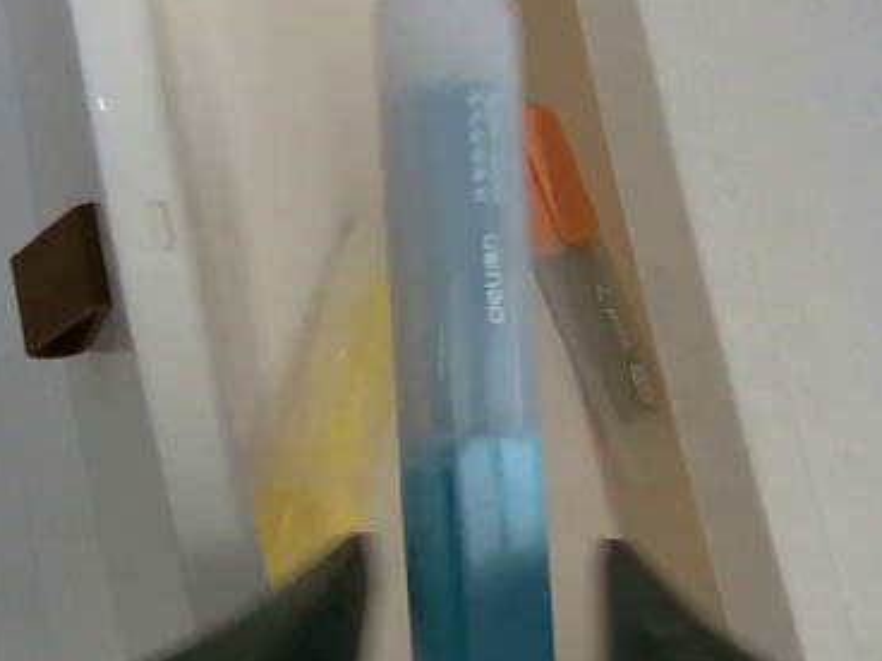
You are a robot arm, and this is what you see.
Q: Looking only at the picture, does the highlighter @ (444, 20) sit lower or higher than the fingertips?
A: higher
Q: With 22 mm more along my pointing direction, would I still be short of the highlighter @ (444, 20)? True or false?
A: true
